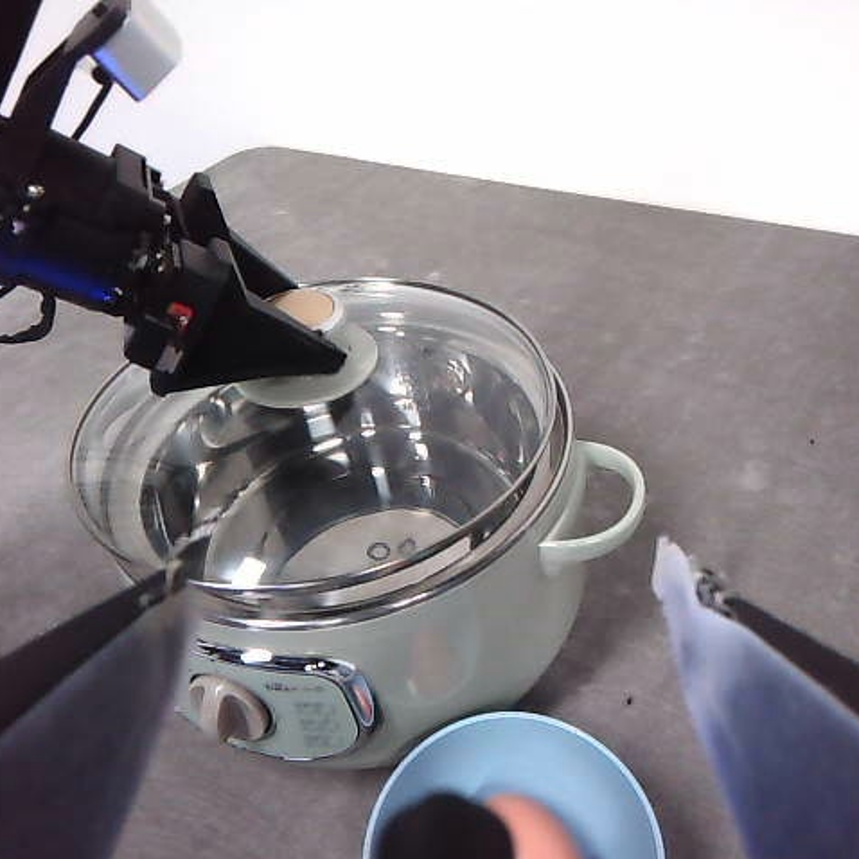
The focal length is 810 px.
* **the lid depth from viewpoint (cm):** 52.8
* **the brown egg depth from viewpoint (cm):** 36.8
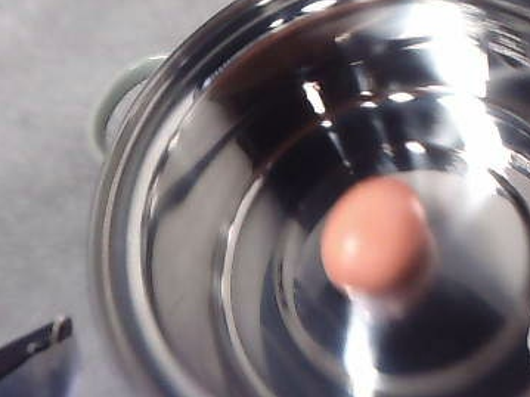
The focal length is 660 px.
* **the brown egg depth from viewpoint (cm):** 29.6
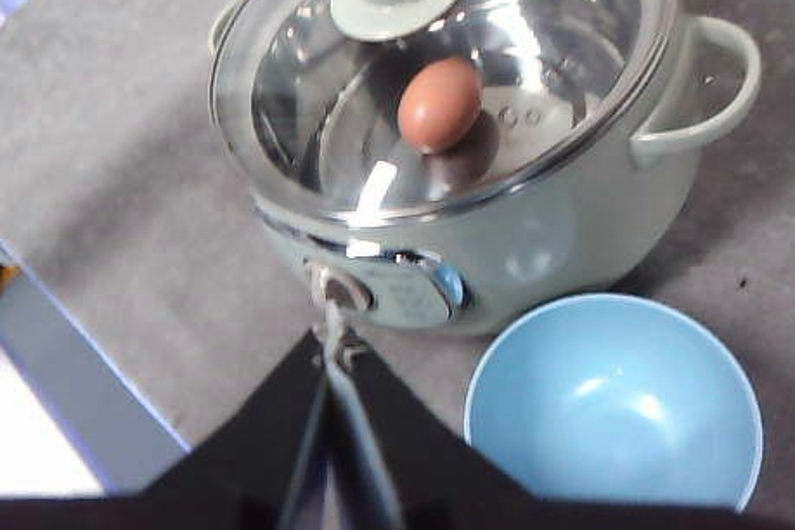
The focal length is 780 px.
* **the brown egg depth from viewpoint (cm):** 42.8
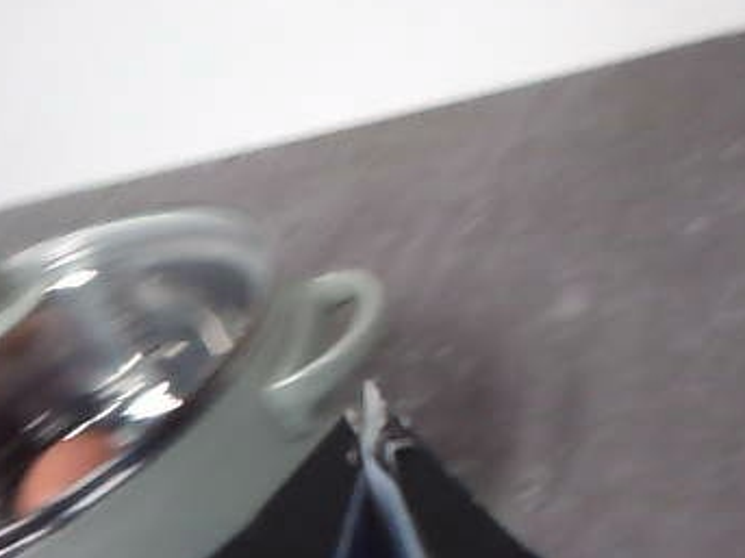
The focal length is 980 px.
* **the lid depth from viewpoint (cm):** 49.4
